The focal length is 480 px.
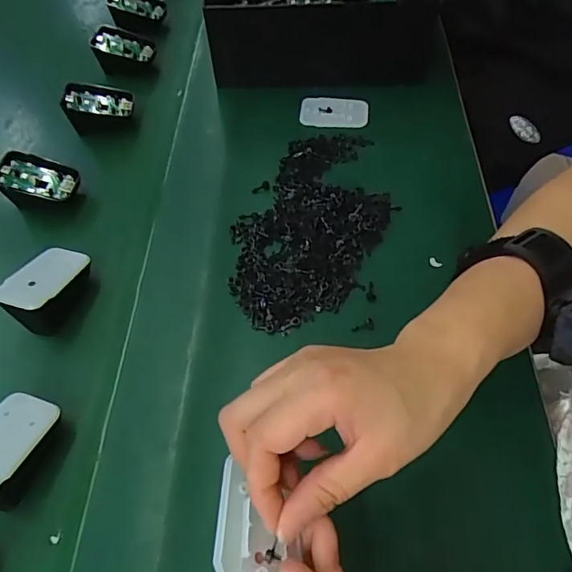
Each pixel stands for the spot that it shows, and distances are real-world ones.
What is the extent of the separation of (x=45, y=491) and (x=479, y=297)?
11.72 inches

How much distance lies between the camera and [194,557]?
0.957 feet

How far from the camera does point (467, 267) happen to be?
0.312 metres

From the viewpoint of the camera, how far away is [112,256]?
437 millimetres

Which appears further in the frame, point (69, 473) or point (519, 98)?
point (519, 98)

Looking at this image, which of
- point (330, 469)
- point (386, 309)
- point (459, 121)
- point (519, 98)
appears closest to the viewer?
point (330, 469)

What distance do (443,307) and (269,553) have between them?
15.6cm

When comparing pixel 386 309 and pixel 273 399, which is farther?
pixel 386 309

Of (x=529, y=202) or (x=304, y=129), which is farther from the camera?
(x=304, y=129)

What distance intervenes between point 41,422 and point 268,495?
176 millimetres

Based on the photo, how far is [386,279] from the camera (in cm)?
39.0

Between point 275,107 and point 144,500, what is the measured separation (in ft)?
1.294

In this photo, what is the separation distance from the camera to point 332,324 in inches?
14.57

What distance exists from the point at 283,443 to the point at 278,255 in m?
0.210

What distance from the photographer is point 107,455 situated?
12.56 inches

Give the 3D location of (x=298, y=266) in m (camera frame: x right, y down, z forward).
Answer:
(0.010, -0.016, 0.391)

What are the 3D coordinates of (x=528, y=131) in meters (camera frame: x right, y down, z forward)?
(0.340, -0.217, 0.677)

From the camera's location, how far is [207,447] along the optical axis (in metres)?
0.323

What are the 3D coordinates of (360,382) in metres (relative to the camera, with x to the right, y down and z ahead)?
(0.033, 0.043, 0.216)

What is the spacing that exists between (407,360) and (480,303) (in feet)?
0.205

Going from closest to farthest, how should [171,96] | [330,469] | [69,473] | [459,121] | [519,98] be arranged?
[330,469] < [69,473] < [459,121] < [171,96] < [519,98]

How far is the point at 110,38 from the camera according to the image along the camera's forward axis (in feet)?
1.782

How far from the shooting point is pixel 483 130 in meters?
0.698
